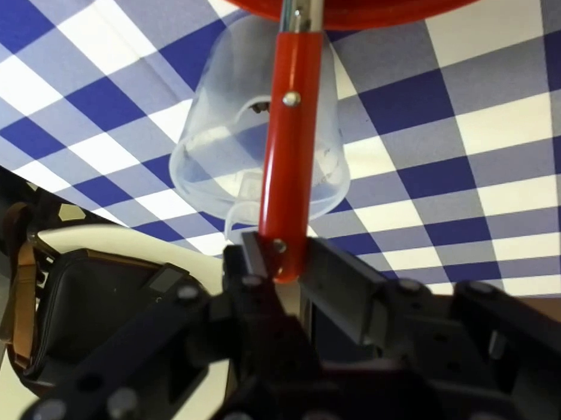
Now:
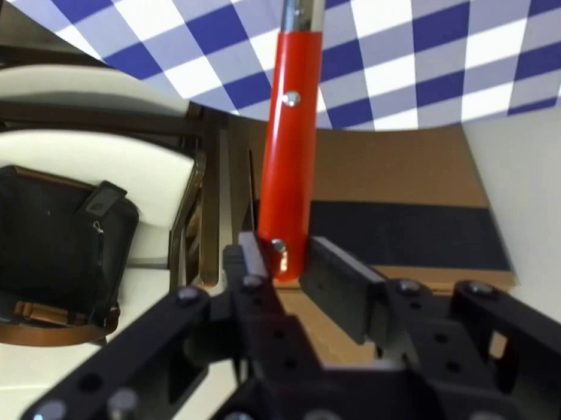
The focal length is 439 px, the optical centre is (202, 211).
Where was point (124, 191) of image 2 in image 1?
[186, 271]
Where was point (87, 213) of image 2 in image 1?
[150, 290]
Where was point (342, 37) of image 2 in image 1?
[352, 230]
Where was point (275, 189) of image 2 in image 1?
moved
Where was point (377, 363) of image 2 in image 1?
on the gripper
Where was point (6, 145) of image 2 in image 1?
[80, 235]
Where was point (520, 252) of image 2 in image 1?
out of view
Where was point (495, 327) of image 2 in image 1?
on the gripper
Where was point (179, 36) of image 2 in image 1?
[194, 220]
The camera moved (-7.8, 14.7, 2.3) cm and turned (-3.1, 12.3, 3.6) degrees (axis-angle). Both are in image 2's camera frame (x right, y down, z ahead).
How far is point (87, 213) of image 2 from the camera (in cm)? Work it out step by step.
Match in image 1: (150, 290)
Lens distortion: small
With the camera's turn undone = (150, 290) rotated by (3.1, -12.3, -3.6) degrees = (56, 275)
Disparity in y = 275 - 213 = 62 px
Pixels from centre = 275 - 211 = 64 px
Depth = (focal length * move down - pixels from centre * move ahead) / disparity = (439 * 14.7 - 64 * 2.3) / 62 = (6453.3 - 147.2) / 62 = 6306.1 / 62 = 101.7 cm
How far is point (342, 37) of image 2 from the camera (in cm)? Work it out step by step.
Match in image 1: (352, 230)
Lens distortion: small
With the camera's turn undone = (352, 230) rotated by (3.1, -12.3, -3.6) degrees = (253, 200)
Disparity in y = 200 - 37 = 163 px
Pixels from centre = 200 - 211 = -11 px
Depth = (focal length * move down - pixels from centre * move ahead) / disparity = (439 * 14.7 - (-11) * 2.3) / 163 = (6453.3 - (-25.3)) / 163 = 6478.6 / 163 = 39.7 cm
